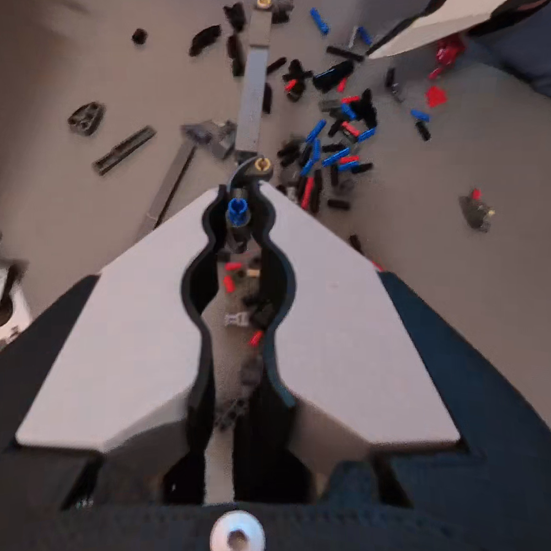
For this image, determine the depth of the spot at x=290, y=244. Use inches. About 4.1 inches.
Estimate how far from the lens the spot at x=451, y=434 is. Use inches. The depth is 2.7 inches.
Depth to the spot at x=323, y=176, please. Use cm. The camera is 32.2 centimetres from the spot at x=323, y=176.
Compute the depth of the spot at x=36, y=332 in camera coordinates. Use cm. 7.9 centimetres from the camera.
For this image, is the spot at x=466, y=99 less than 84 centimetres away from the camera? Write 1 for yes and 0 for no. 1
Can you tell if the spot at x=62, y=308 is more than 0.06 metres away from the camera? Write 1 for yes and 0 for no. 1
